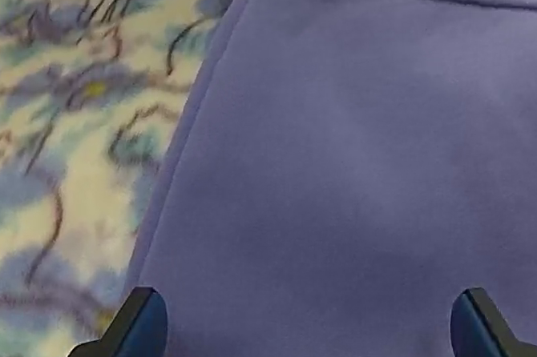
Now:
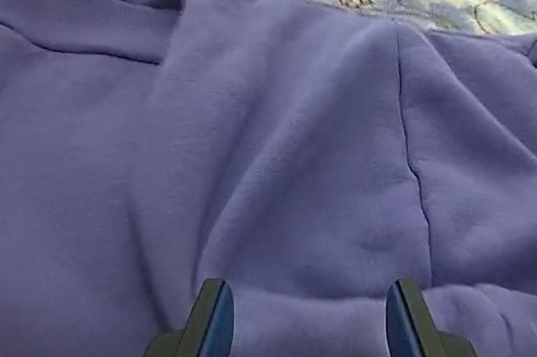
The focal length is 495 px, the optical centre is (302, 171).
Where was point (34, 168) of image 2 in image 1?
[372, 105]
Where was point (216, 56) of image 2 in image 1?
out of view
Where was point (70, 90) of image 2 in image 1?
[385, 33]
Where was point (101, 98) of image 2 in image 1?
[423, 40]
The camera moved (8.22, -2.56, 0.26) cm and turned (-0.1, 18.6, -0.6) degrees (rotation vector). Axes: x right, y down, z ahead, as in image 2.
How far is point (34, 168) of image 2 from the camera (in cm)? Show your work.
In image 1: (372, 105)
Lens distortion: too large to triangulate
Depth ≈ 19.5 cm
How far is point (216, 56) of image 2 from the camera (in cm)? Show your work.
In image 1: out of view, so can't triangulate
Depth ≈ 21.7 cm
